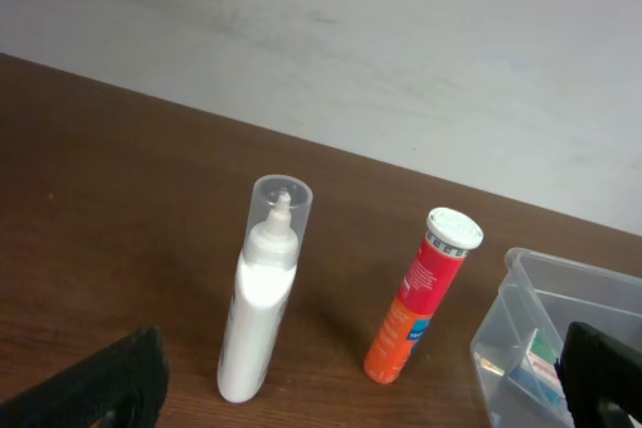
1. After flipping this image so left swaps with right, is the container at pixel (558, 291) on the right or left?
left
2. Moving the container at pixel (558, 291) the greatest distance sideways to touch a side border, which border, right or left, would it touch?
left
